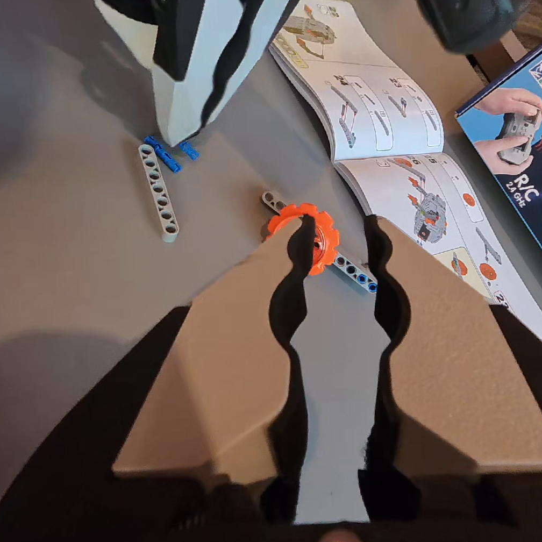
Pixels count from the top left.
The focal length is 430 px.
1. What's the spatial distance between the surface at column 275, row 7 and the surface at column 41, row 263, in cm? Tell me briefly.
About 15.1 centimetres.
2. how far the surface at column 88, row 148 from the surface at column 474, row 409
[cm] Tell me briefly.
Approximately 22.8 centimetres.
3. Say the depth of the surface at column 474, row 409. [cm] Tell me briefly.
Maybe 6.8 centimetres.
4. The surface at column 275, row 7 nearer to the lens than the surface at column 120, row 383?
no
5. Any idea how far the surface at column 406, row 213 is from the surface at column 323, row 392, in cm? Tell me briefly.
About 14.0 centimetres apart.
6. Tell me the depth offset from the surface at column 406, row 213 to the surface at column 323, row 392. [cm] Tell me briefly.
That's about -6.8 centimetres.
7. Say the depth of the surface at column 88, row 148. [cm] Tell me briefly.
Looks like 23.9 centimetres.
